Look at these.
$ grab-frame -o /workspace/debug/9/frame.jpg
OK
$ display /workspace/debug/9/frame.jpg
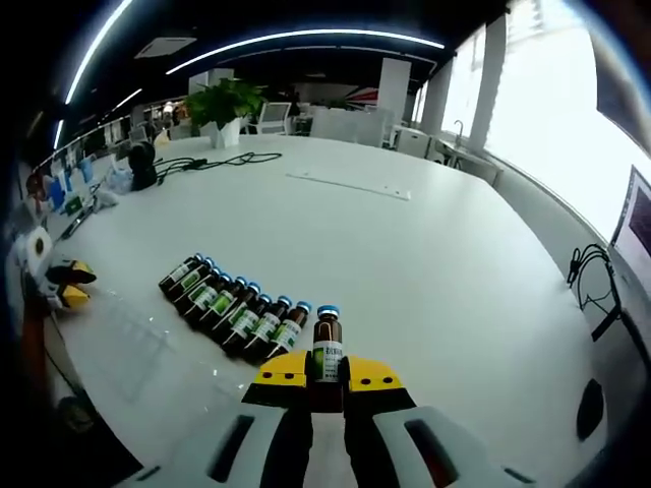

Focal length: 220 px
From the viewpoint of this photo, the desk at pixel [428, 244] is 32.5 cm away.
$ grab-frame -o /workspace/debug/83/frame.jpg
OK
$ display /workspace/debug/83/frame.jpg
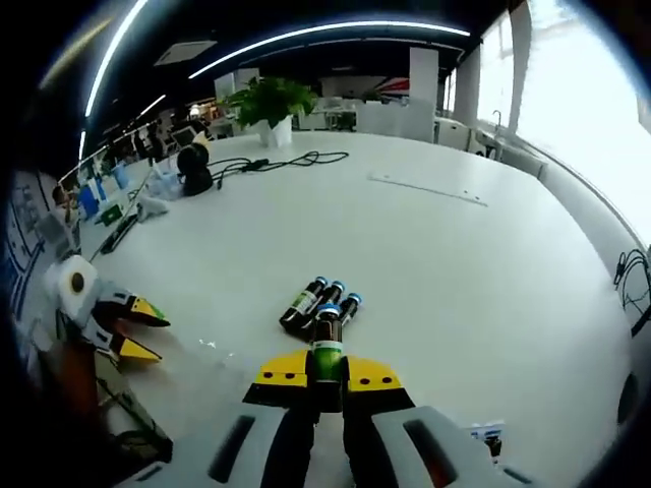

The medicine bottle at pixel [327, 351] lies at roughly 10.3 cm from the camera.
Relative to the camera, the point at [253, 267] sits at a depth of 27.1 cm.
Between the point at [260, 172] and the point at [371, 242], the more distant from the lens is the point at [260, 172].
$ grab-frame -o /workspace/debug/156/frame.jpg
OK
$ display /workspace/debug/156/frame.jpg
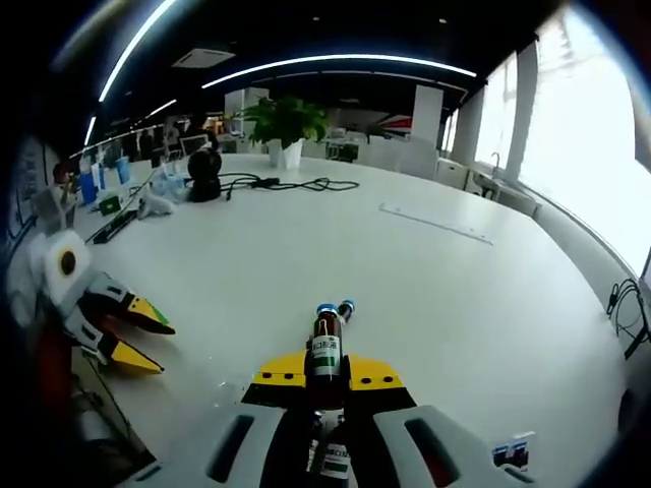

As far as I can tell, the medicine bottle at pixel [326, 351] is 10.1 cm from the camera.
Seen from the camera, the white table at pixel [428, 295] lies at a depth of 25.9 cm.
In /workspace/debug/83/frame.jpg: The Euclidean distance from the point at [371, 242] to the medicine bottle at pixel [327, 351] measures 21.7 cm.
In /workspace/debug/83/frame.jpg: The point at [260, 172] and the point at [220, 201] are 17.7 cm apart.
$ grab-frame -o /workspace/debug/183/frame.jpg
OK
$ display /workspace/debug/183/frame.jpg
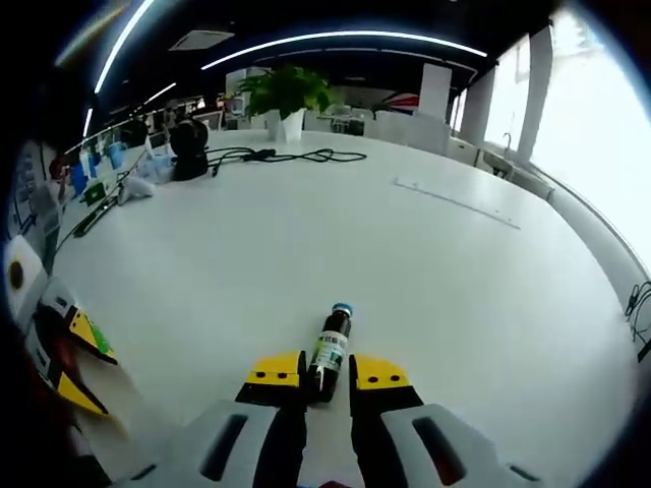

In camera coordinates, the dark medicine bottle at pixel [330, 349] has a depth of 11.0 cm.
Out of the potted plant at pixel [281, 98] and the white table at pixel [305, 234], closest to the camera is the white table.
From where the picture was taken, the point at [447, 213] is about 32.5 cm away.
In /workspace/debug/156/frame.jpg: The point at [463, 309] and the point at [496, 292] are 9.3 cm apart.
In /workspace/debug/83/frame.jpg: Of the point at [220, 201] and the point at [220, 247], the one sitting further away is the point at [220, 201].
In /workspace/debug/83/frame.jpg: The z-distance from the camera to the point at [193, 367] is 15.9 cm.
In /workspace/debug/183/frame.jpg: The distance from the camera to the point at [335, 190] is 34.9 cm.
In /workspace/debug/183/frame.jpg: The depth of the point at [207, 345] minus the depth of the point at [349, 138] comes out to -71.0 cm.
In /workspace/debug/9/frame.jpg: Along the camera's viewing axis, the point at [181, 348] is 14.9 cm out.
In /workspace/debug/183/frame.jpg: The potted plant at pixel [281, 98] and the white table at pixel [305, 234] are 61.2 cm apart.
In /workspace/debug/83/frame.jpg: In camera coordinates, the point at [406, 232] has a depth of 31.9 cm.
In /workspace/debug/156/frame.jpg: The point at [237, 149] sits 363.2 cm from the camera.
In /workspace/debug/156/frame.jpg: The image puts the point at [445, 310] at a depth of 23.6 cm.
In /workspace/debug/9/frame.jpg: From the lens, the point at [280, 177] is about 48.8 cm away.
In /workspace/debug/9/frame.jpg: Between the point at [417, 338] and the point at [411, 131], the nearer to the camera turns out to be the point at [417, 338].
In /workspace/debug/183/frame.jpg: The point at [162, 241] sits 21.1 cm from the camera.
